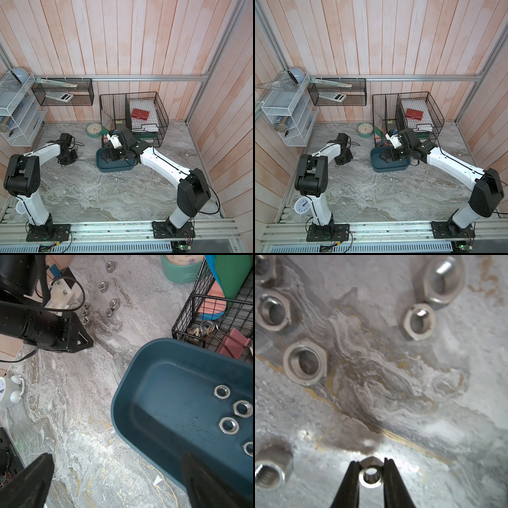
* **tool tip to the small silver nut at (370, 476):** 0.008 m
